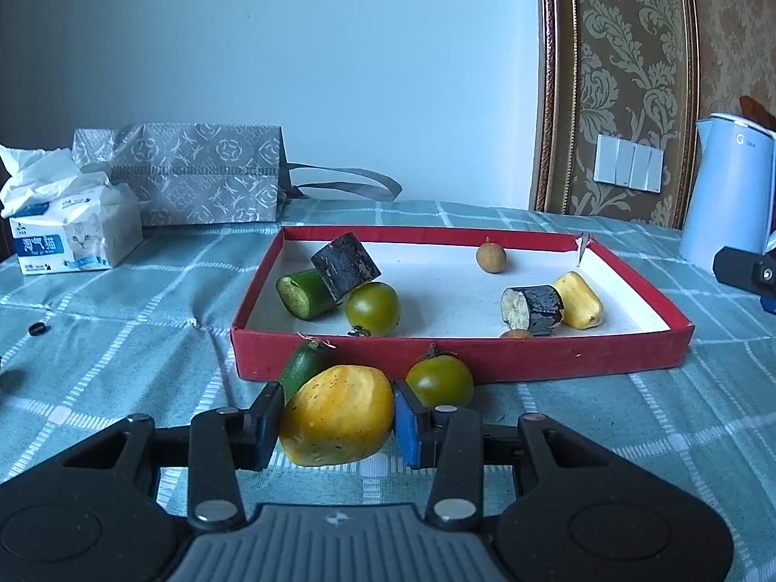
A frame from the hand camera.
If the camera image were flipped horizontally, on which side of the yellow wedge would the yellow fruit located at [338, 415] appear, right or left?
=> Right.
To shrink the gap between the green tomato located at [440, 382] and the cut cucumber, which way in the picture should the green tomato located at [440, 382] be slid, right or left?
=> Left.
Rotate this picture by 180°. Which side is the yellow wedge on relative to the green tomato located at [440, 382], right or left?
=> Left.
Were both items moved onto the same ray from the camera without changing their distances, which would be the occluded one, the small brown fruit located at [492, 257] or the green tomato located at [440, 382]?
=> The small brown fruit.
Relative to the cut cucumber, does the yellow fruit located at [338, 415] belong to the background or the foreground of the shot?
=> The foreground.
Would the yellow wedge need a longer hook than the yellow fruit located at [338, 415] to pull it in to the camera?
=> Yes.
